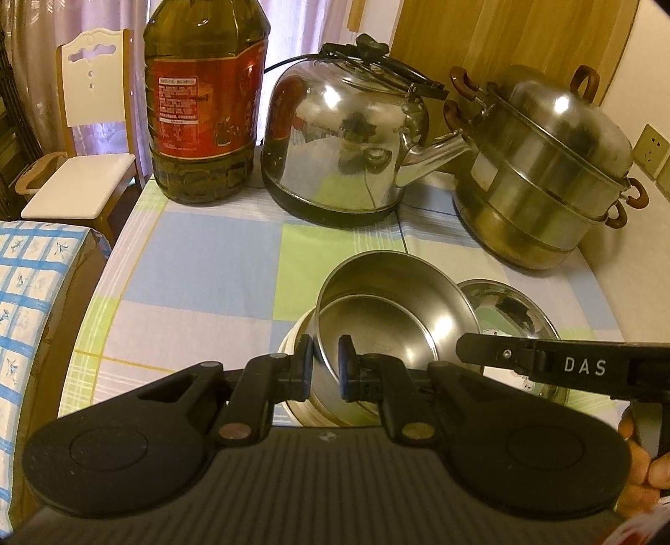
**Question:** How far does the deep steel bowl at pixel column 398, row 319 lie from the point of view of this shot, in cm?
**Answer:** 22 centimeters, roughly.

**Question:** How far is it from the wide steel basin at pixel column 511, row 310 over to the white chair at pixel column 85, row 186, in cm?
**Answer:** That's roughly 128 centimeters.

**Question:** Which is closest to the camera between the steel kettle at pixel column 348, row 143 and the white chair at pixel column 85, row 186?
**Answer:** Going with the steel kettle.

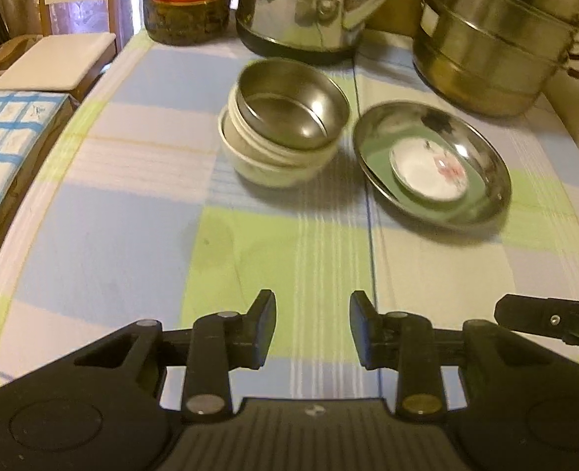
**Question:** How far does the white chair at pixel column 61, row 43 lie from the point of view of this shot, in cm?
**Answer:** 110 centimeters, roughly.

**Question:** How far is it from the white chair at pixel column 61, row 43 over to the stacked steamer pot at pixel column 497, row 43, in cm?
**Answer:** That's roughly 147 centimeters.

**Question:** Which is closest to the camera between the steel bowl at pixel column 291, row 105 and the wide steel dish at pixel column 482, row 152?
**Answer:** Going with the steel bowl.

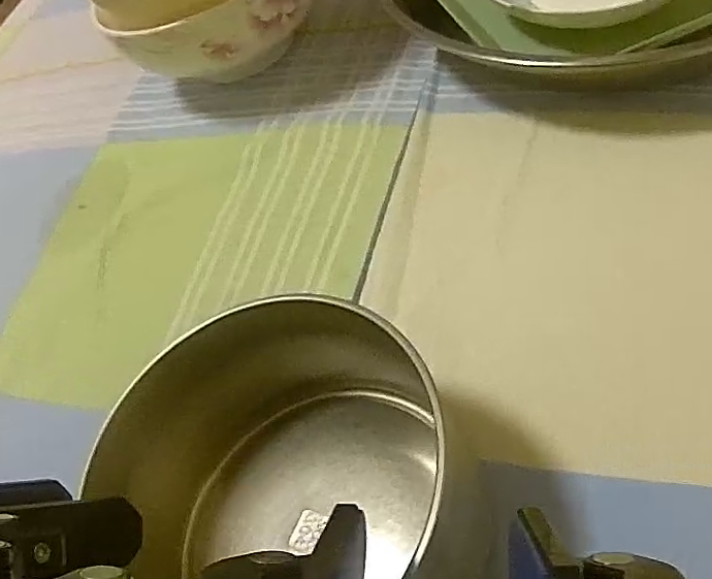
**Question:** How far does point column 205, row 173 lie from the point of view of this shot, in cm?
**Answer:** 35 centimeters, roughly.

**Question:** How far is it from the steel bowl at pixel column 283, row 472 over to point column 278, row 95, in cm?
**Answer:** That's roughly 20 centimeters.

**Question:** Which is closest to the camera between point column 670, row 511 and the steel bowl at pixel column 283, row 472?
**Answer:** Going with point column 670, row 511.

